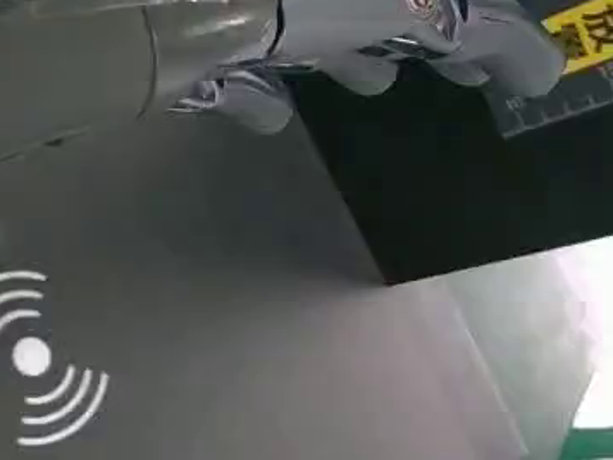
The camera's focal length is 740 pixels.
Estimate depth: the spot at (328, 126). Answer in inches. ~13.2 inches.
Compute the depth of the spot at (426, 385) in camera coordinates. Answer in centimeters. ~36.0 centimeters.
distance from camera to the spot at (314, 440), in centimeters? ~29.8 centimeters.
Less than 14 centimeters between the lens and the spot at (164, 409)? No.
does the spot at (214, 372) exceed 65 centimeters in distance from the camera No.
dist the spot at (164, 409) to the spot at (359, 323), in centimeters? ~11.1 centimeters.
